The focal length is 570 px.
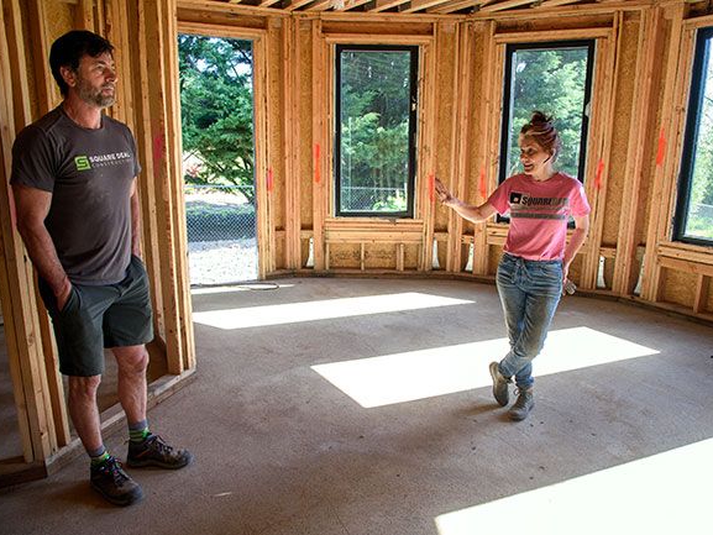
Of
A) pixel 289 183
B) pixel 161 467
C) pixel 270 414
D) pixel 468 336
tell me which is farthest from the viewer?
pixel 289 183

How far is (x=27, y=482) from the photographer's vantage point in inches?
104

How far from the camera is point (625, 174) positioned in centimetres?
578

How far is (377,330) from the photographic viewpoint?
4.92 metres

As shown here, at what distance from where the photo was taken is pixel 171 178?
3.49 meters

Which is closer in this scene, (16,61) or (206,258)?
(16,61)

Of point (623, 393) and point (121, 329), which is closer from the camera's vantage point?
point (121, 329)

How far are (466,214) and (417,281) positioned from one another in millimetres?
3594

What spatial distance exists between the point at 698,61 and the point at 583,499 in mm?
4387

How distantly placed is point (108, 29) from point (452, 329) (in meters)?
3.56

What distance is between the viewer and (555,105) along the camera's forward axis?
618 centimetres

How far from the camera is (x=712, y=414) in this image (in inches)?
134

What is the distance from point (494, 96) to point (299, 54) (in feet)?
7.30

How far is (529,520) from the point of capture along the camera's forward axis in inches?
94.9

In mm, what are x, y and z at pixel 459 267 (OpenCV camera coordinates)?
(1238, 0, 6899)

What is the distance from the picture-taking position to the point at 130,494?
97.8 inches

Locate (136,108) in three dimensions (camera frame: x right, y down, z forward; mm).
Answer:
(-1355, -982, 3558)

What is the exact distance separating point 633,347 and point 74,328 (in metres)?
4.04

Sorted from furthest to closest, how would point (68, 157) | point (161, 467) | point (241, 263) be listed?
point (241, 263)
point (161, 467)
point (68, 157)

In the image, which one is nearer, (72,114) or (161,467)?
(72,114)

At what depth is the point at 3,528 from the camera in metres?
2.33

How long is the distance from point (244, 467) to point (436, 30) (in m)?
5.31

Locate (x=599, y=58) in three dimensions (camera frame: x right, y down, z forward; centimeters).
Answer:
(247, -212, 578)
